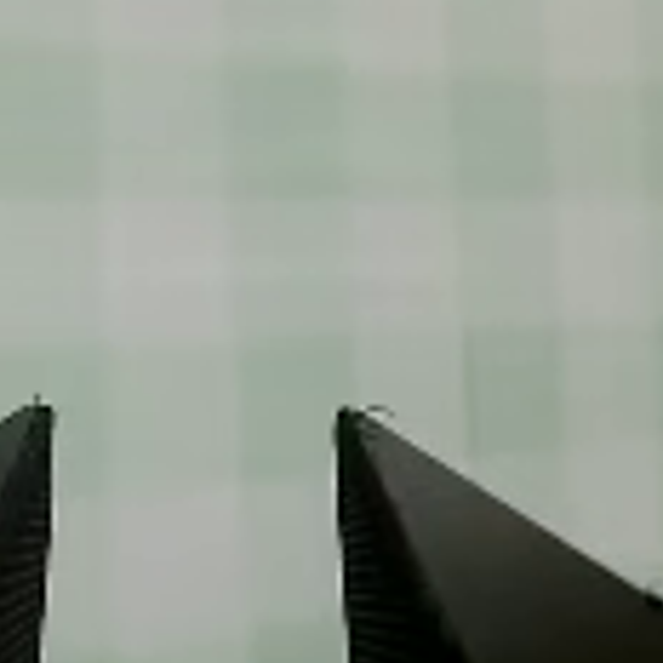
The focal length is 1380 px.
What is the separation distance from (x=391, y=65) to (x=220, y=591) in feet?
0.52

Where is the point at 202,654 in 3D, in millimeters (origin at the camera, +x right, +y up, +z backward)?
(-34, -85, -364)

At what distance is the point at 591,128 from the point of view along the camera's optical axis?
1.447 ft

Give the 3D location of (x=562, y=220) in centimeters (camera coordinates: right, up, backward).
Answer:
(7.2, 3.5, -43.4)

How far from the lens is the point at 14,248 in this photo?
1.114ft

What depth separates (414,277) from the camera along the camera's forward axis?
0.40 m

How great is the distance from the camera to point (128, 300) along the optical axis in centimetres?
35.6

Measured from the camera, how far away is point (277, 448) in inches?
14.91

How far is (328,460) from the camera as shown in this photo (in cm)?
38.7

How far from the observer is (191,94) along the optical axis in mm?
366

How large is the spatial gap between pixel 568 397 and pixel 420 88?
0.350 ft

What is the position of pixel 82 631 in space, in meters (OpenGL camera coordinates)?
(-0.063, -0.076, -0.347)

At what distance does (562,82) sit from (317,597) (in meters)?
0.18

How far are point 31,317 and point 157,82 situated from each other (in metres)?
0.07

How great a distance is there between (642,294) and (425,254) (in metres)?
0.09

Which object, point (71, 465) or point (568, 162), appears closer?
point (71, 465)

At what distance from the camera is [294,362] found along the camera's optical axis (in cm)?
38.2

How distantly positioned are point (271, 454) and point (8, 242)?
0.09 m

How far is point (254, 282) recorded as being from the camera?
1.233 ft

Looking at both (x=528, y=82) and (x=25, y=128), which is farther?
(x=528, y=82)

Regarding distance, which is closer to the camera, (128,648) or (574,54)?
(128,648)
